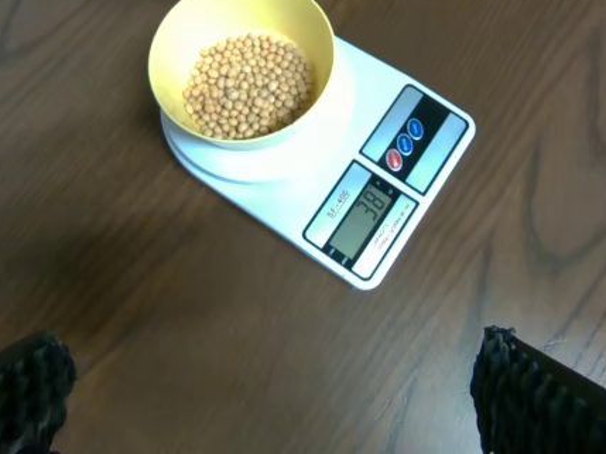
Q: Give the two-axis move, ignoring depth, that centers the gripper on the pale yellow bowl seen at <239, 6>.
A: 2.6 cm left, then 5.4 cm up.
Q: Q: lateral offset of the white scale seen at <339, 187> from the end effector's fingertips.
A: 4.4 cm right.
Q: What is the forward (approach-axis) distance from the jaw tips to the pale yellow bowl seen at <239, 6>?
A: 27.4 cm.
Q: How far away along the pointing direction is the white scale seen at <339, 187> from the gripper fingertips?
A: 22.0 cm.
